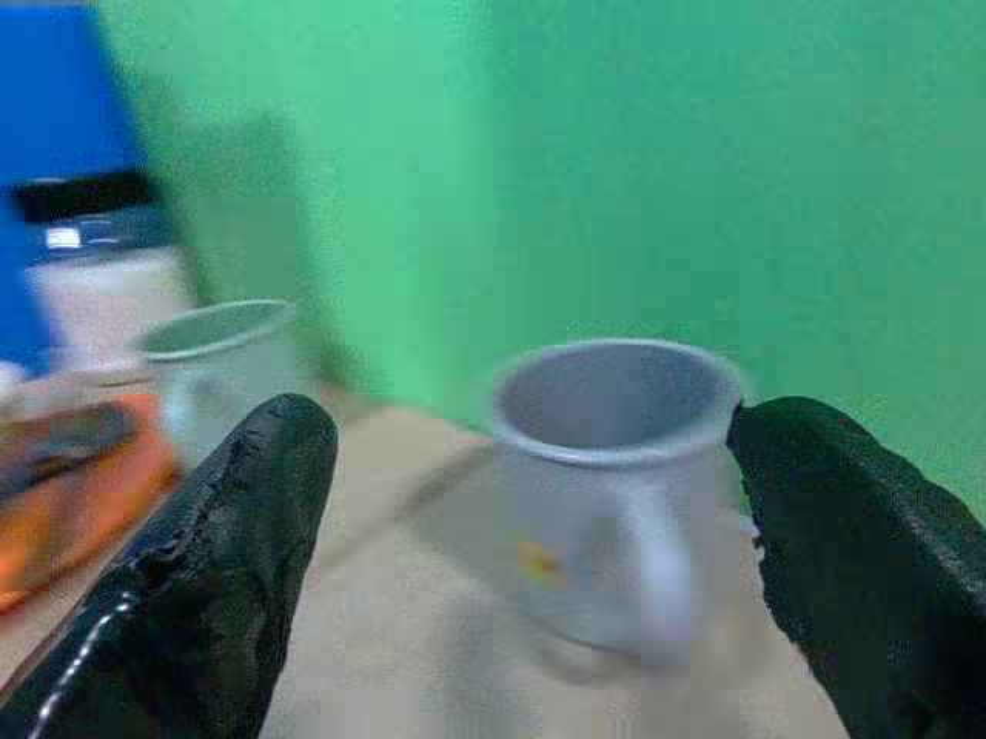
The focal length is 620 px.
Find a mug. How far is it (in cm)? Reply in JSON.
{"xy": [644, 481], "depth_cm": 17.6}
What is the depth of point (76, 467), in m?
0.39
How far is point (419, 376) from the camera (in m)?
0.39
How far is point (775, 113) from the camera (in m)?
0.20
